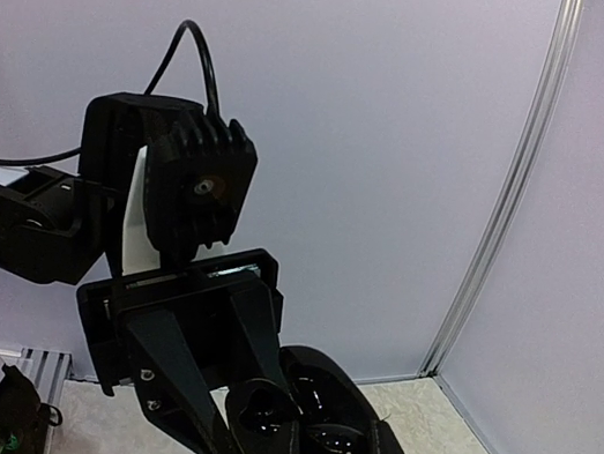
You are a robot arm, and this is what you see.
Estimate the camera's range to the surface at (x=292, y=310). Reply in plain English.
It's 64.8 cm away.

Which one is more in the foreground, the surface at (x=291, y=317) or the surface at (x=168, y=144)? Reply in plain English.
The surface at (x=168, y=144).

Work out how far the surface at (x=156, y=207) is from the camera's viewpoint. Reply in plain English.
Depth: 12.9 cm.

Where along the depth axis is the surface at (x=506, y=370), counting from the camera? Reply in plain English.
About 62.5 cm from the camera.

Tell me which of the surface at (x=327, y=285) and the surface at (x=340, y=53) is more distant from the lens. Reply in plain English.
The surface at (x=327, y=285) is further.

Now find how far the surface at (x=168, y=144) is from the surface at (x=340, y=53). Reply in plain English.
Looks like 43.9 cm.

